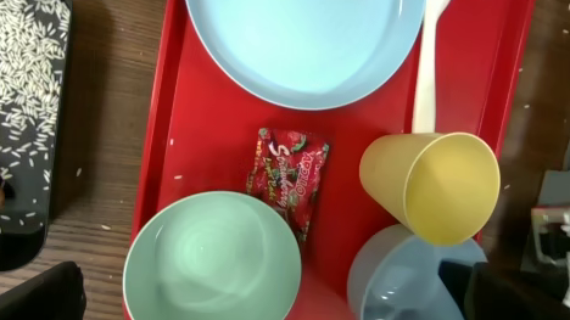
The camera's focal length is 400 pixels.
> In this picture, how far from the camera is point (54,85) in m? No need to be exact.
0.26m.
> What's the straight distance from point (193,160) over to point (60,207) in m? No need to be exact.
0.10m.
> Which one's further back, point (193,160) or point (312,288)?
Point (312,288).
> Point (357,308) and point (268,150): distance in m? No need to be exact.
0.14m.
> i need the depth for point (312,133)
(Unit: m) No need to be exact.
0.32m.
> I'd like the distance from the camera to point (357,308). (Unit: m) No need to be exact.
0.30m.
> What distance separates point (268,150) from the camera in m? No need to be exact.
0.30m.
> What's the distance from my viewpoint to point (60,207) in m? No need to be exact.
0.28m.
